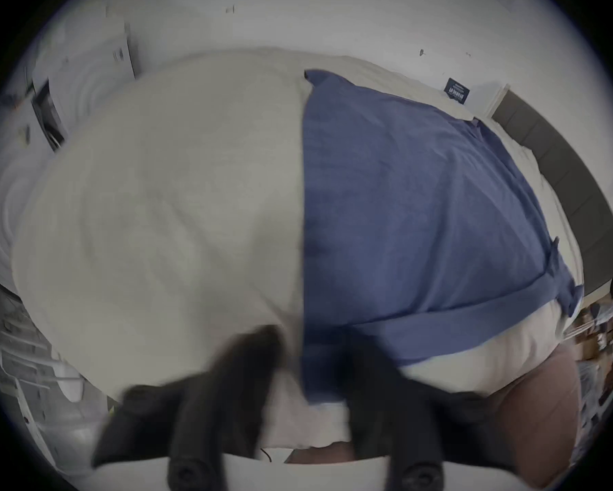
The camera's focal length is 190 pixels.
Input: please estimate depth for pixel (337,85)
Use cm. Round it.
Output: 26cm
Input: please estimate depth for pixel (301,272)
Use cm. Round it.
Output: 13cm
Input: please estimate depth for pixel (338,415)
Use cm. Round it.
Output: 9cm
